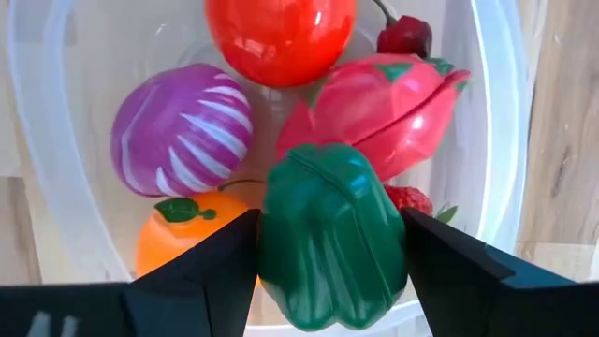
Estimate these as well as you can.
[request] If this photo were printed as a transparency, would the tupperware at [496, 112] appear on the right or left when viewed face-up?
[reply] Right.
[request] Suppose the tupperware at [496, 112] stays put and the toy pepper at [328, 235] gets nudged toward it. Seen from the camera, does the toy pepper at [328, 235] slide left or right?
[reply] Right.
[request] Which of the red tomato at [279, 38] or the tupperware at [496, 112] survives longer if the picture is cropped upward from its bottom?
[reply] The red tomato.
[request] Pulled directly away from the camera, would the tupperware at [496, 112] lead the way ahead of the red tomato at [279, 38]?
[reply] Yes.
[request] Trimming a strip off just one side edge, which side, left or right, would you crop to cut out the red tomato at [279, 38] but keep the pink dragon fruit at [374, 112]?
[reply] Left.
